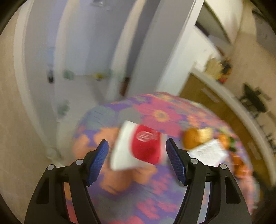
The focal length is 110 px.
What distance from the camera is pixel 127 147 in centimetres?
15.4

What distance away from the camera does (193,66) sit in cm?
62.3

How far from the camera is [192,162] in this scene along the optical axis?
69mm

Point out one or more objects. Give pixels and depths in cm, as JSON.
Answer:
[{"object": "red-and-white cup", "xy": [143, 146], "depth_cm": 15.1}]

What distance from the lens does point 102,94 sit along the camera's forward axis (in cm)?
141.5

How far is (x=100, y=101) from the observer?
1.290 metres

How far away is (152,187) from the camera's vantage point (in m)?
0.135

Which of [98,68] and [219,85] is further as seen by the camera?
[98,68]

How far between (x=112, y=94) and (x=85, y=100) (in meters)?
0.525

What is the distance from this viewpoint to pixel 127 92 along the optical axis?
0.981 m

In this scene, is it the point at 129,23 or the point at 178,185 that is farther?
the point at 129,23

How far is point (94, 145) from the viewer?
16.2 cm

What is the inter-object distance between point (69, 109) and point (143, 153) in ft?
3.997

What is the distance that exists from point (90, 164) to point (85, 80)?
1817 mm

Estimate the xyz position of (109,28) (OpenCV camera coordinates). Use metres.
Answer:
(-0.450, -1.368, 1.230)

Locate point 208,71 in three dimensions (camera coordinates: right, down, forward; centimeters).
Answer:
(55.9, -33.6, 65.4)

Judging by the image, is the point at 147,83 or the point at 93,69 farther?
the point at 93,69

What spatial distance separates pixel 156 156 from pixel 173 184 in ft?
0.227
